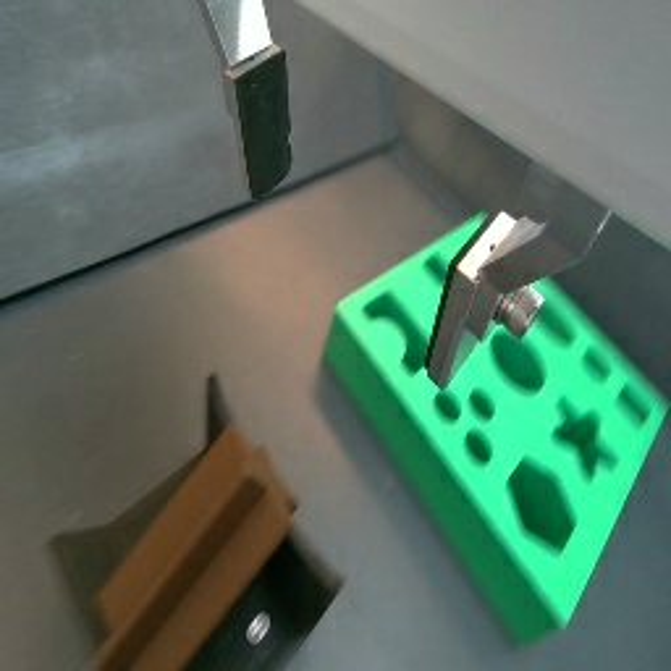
What distance is the surface at (98, 273) from the camera at?
[1] 0.122 m [2] 0.360 m [3] 0.175 m [4] 0.251 m
2

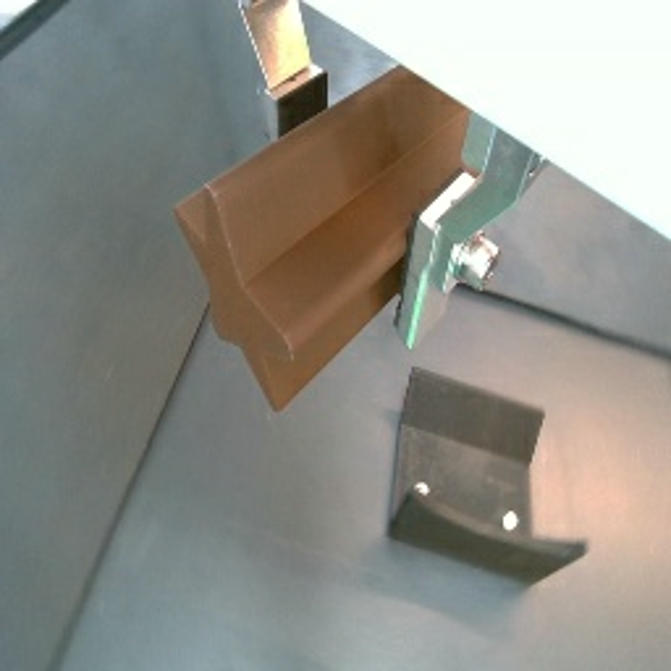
What distance is the surface at (661, 297) from the camera at?
[1] 0.243 m [2] 0.440 m
2

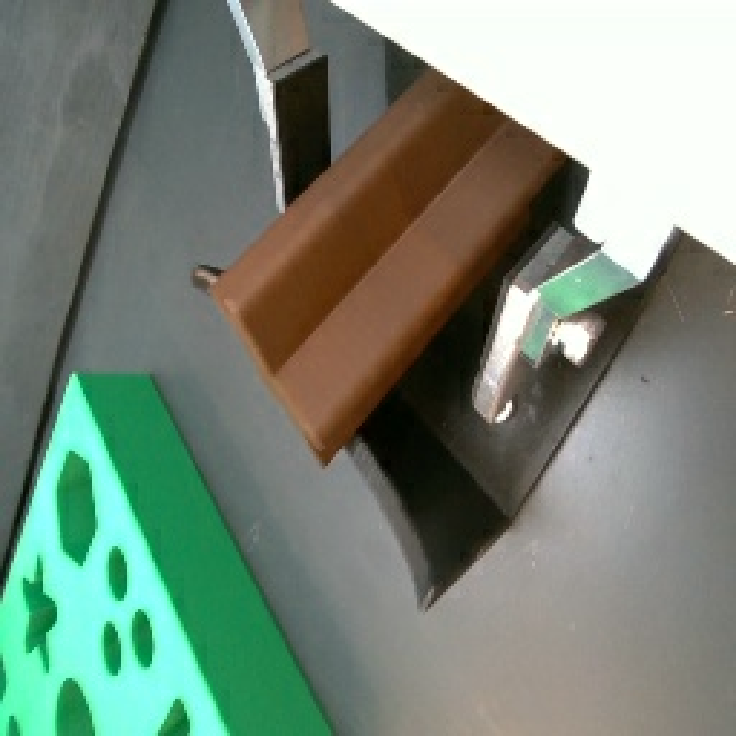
What distance is the surface at (455, 283) from the camera at?
[1] 0.065 m [2] 0.125 m [3] 0.239 m
2

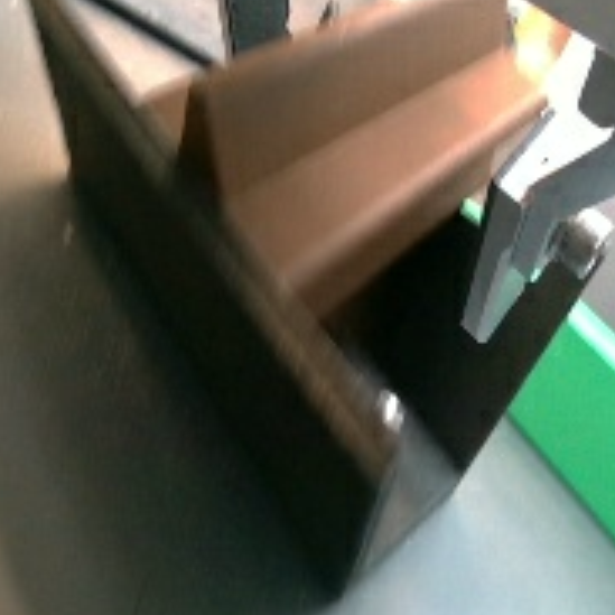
What distance is the surface at (210, 52) from the camera at?
[1] 0.385 m [2] 0.241 m [3] 0.617 m
1

